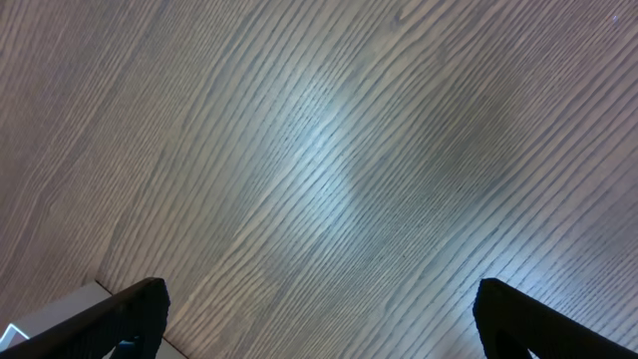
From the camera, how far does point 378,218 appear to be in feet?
1.04

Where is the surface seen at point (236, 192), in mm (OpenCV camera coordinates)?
(-83, 15, 340)

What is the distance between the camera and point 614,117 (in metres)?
0.27

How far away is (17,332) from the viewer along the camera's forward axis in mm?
316

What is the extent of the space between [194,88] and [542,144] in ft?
1.10

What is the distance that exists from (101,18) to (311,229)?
0.32m

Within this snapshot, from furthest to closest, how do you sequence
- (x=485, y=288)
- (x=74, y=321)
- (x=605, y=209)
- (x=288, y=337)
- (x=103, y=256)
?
(x=103, y=256), (x=288, y=337), (x=605, y=209), (x=485, y=288), (x=74, y=321)

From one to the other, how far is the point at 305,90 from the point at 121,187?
0.781 ft

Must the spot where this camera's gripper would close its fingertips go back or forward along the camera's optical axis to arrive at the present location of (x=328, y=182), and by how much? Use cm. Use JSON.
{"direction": "forward", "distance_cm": 22.7}

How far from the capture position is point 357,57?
30.2cm

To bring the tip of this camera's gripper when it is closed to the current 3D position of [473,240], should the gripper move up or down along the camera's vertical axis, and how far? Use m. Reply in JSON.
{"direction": "down", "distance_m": 0.024}

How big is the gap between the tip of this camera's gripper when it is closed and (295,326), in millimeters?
282

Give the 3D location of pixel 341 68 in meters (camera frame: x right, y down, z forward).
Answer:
(0.024, -0.104, 0.306)

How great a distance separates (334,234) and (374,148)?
95 mm

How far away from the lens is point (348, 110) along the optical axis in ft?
1.01

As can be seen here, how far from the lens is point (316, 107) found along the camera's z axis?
1.031 feet

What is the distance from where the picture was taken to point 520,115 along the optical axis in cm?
28.3

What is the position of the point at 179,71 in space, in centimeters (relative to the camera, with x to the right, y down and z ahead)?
(-14.2, -11.1, 33.5)

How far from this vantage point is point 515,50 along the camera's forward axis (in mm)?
277

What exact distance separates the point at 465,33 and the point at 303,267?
0.883 feet

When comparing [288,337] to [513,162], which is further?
[288,337]

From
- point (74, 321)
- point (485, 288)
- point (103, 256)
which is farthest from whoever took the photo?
point (103, 256)

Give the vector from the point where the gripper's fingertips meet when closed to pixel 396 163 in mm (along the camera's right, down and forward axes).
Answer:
(76, -49, 212)

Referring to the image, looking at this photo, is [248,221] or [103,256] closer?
[248,221]

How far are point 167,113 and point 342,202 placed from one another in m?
0.21

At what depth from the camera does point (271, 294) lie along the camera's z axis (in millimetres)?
347

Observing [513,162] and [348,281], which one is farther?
[348,281]
